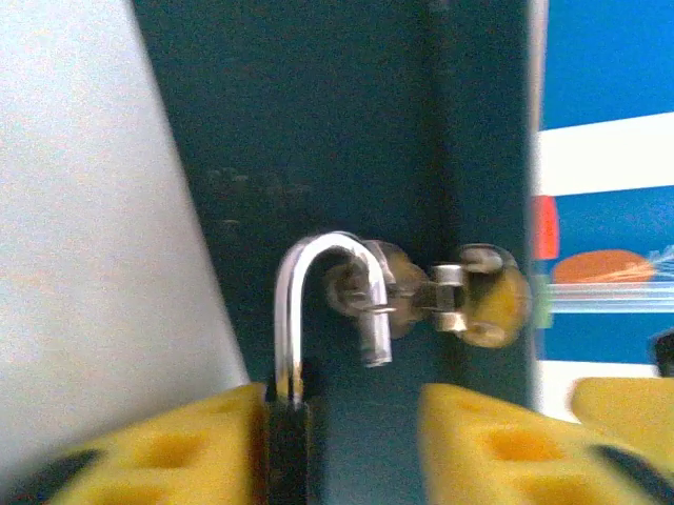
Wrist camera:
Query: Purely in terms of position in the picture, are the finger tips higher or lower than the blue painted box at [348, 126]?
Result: In the picture, the finger tips appear lower than the blue painted box at [348, 126].
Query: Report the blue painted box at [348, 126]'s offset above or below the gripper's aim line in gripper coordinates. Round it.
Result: You'd move 6 cm up.
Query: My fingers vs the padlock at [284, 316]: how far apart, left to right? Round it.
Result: Close to 1 cm left.
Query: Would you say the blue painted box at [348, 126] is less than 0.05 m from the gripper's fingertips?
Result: no
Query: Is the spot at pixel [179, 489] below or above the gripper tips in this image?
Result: The spot at pixel [179, 489] appears below the gripper tips in the image.
